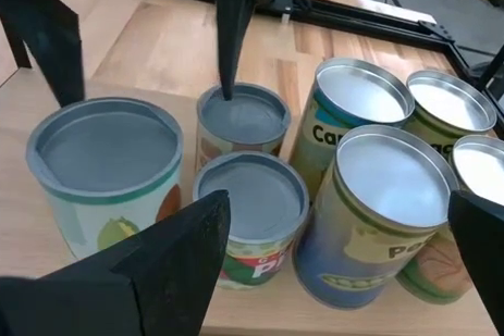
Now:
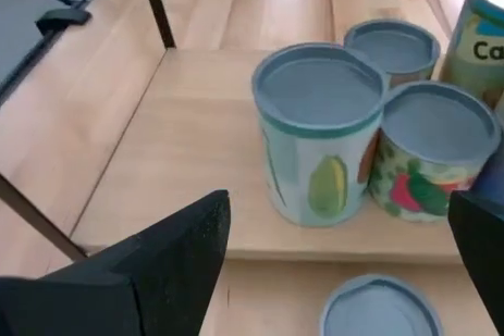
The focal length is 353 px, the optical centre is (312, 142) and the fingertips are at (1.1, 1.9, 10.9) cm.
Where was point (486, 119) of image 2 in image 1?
[301, 199]
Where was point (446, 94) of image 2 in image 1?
[276, 168]
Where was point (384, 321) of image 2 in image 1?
out of view
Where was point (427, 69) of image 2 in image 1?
[273, 141]
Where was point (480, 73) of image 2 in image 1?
[317, 152]
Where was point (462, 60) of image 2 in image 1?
[304, 137]
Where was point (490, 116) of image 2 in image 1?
[305, 198]
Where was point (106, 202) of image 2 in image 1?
out of view
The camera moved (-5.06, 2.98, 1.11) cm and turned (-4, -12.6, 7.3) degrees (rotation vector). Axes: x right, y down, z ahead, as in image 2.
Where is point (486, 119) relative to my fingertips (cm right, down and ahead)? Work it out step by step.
Match in image 1: (301, 199)
Lens distortion: small
With the camera's turn undone = (301, 199) rotated by (4, 12.6, -7.3) degrees = (385, 171)
Shift in x = 385 - 486 = -101 px
Pixels from centre = 385 - 312 = 73 px
Depth = (focal length * move right - pixels from centre * move ahead) / shift = (353 * (-5.06) - 73 * 1.11) / (-101) = (-1786.18 - 81.03) / (-101) = -1867.21 / (-101) = 18.5 cm
Right of the camera = (x - centre x) * depth / focal length = (486 - 312) * 18.5 / 353 = 9.1 cm
Down from the camera = (y - centre y) * depth / focal length = (119 - 142) * 18.5 / 353 = -1.2 cm
Offset = (right, down, depth) - fingertips = (9.1, -1.2, 18.5) - (1.1, 1.9, 10.9) = (8.0, -3.1, 7.6) cm
Would closing now pinch that exact spot? no
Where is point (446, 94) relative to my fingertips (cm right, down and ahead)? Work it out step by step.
Match in image 1: (276, 168)
Lens distortion: small
With the camera's turn undone = (276, 168) rotated by (4, 12.6, -7.3) degrees = (356, 143)
Shift in x = 356 - 446 = -90 px
Pixels from centre = 356 - 312 = 44 px
Depth = (focal length * move right - pixels from centre * move ahead) / shift = (353 * (-5.06) - 44 * 1.11) / (-90) = (-1786.18 - 48.84) / (-90) = -1835.02 / (-90) = 20.4 cm
Right of the camera = (x - centre x) * depth / focal length = (446 - 312) * 20.4 / 353 = 7.7 cm
Down from the camera = (y - centre y) * depth / focal length = (94 - 142) * 20.4 / 353 = -2.8 cm
Offset = (right, down, depth) - fingertips = (7.7, -2.8, 20.4) - (1.1, 1.9, 10.9) = (6.6, -4.7, 9.5) cm
Would closing now pinch that exact spot? no
